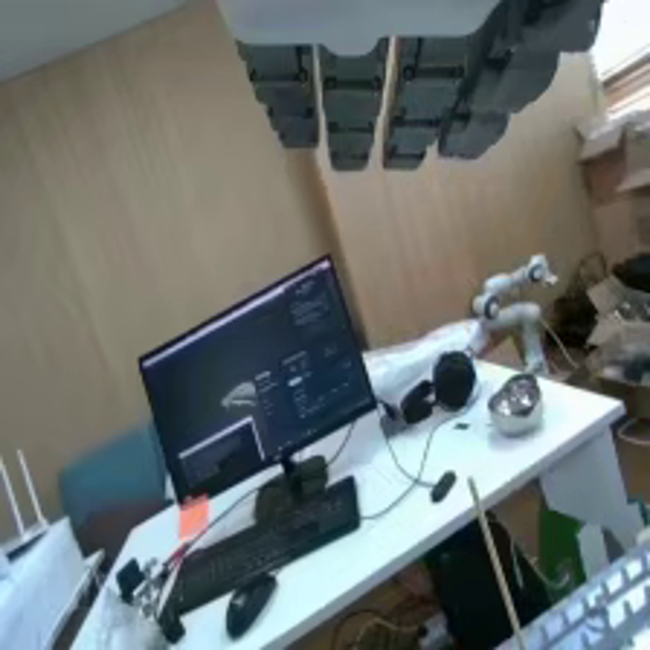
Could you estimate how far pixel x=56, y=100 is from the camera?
2.465 meters

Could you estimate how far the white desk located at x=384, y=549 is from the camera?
0.708 meters

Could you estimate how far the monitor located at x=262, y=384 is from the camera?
1.017 meters

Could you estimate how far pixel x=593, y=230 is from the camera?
2.933 meters

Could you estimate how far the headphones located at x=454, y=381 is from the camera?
1.013 meters

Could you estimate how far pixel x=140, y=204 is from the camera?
2.557 meters

